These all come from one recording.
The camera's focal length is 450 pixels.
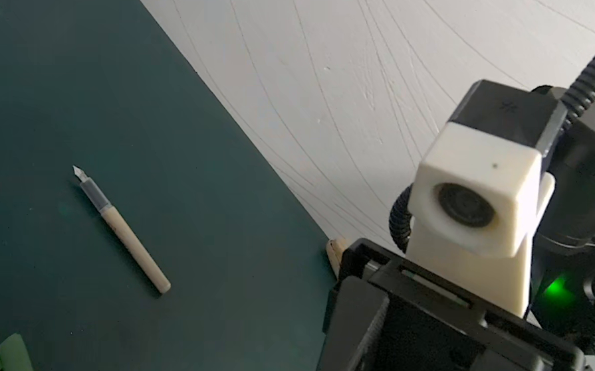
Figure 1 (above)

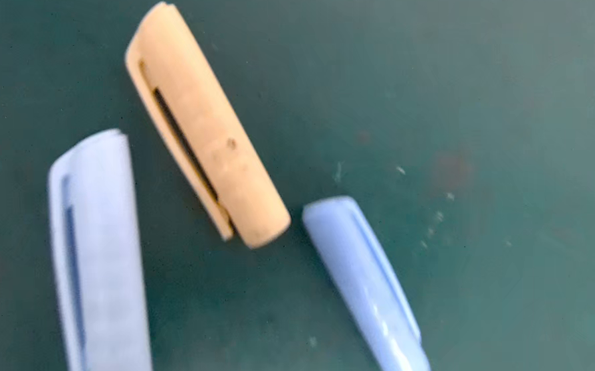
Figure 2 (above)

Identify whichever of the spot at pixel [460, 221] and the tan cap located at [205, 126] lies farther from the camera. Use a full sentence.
Given the spot at pixel [460, 221] and the tan cap located at [205, 126], the farther one from the lens is the spot at pixel [460, 221].

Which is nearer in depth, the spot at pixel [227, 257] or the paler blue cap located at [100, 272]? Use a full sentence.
Comparing the spot at pixel [227, 257] and the paler blue cap located at [100, 272], the smaller distance from the camera belongs to the paler blue cap located at [100, 272].

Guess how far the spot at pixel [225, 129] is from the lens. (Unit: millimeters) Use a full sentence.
The distance from the camera to the spot at pixel [225, 129] is 110mm.

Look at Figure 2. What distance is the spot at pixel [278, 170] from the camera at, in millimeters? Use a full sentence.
The camera is separated from the spot at pixel [278, 170] by 127mm.

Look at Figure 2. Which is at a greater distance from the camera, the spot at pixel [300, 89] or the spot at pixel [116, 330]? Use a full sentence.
For the spot at pixel [300, 89] versus the spot at pixel [116, 330], the deeper object is the spot at pixel [300, 89].

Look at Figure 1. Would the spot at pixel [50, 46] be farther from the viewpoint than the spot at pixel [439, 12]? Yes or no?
no

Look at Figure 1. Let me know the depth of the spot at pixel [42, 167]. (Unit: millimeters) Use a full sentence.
From the lens, the spot at pixel [42, 167] is about 361mm away.

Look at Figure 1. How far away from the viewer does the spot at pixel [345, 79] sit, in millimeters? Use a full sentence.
Relative to the camera, the spot at pixel [345, 79] sits at a depth of 704mm.

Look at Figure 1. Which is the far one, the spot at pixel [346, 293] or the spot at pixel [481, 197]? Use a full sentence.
Of the spot at pixel [346, 293] and the spot at pixel [481, 197], the more distant from the viewpoint is the spot at pixel [346, 293].

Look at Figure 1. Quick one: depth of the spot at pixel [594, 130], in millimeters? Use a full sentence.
In camera coordinates, the spot at pixel [594, 130] has a depth of 194mm.

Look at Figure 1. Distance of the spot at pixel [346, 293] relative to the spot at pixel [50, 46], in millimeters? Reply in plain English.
Straight-line distance, the spot at pixel [50, 46] to the spot at pixel [346, 293]: 427mm.

